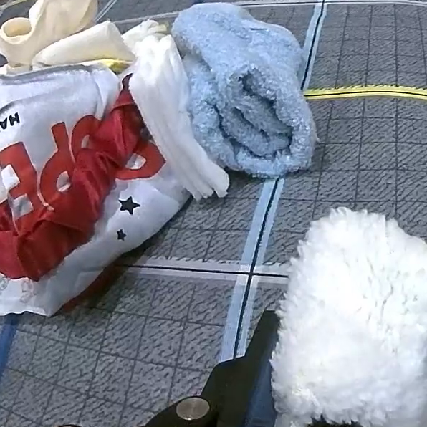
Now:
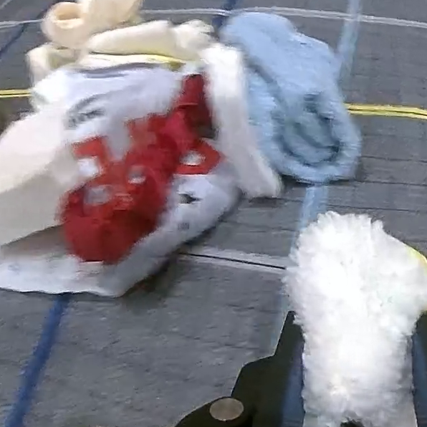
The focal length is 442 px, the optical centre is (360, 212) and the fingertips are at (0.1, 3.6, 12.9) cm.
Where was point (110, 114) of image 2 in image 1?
[30, 119]
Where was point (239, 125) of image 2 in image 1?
[168, 117]
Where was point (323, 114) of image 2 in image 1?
[264, 97]
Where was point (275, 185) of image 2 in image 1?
[221, 182]
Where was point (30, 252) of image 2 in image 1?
out of view
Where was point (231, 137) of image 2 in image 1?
[161, 133]
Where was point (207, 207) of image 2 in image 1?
[147, 212]
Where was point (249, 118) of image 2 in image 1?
[185, 110]
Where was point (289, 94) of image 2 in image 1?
[221, 78]
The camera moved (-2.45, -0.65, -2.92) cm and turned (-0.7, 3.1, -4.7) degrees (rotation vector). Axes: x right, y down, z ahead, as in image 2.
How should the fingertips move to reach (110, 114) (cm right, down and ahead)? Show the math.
Same point in image 1: (30, 119)
Lens distortion: too large to triangulate
Depth ~ 13.9 cm
Right of the camera ~ -9.1 cm
Down from the camera ~ -3.6 cm
Offset = (right, down, depth) - fingertips = (-9.1, -3.6, 13.9) - (0.1, 3.6, 12.9) = (-9.2, -7.2, 1.0) cm
Would the fingertips close on that exact spot? no
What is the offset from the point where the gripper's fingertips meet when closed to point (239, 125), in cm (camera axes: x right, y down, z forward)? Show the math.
Same point in image 1: (168, 117)
Lens distortion: too large to triangulate
Depth ~ 16.6 cm
Right of the camera ~ -4.7 cm
Down from the camera ~ -3.4 cm
Offset = (right, down, depth) - fingertips = (-4.7, -3.4, 16.6) - (0.1, 3.6, 12.9) = (-4.8, -7.0, 3.7) cm
Would the fingertips close on that exact spot? no
